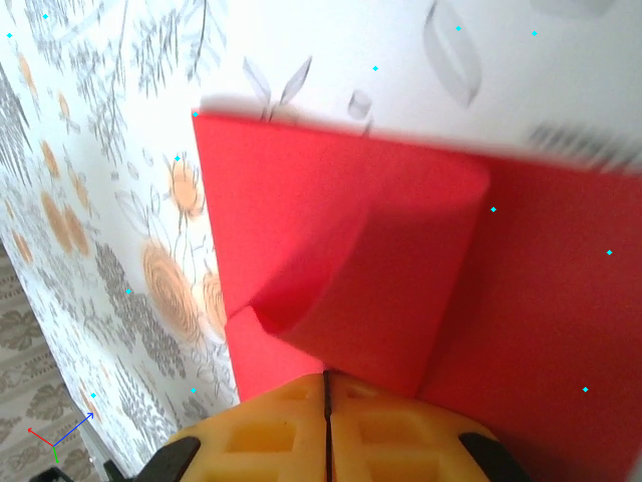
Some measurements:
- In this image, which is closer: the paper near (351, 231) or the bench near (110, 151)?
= paper
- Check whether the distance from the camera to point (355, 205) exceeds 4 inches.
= Nope.
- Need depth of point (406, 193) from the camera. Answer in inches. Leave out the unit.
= 2.4
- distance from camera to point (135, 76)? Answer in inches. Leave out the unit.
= 4.3
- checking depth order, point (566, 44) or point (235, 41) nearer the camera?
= point (566, 44)
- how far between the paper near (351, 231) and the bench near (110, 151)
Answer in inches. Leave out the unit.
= 4.3
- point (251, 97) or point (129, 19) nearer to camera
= point (251, 97)
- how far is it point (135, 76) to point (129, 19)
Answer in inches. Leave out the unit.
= 0.6
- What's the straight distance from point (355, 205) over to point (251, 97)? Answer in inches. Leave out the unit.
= 1.3
